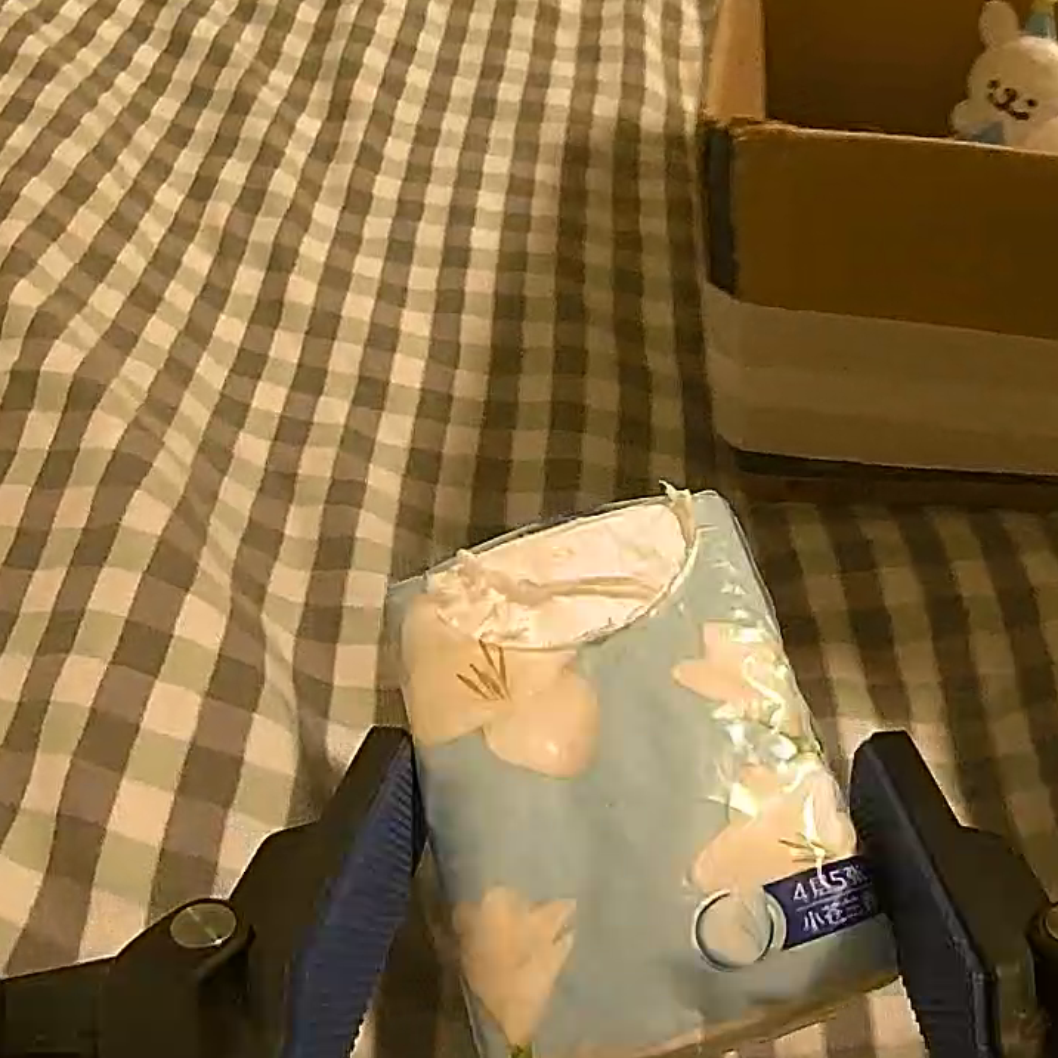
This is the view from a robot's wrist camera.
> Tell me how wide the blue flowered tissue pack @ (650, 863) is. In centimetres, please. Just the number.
4.8
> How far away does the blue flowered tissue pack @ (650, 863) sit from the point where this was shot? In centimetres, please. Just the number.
9.8
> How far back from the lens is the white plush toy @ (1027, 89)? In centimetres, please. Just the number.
26.5
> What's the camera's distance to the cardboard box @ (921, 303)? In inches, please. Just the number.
6.9
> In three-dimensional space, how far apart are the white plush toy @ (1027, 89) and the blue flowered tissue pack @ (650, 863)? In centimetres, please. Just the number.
28.3
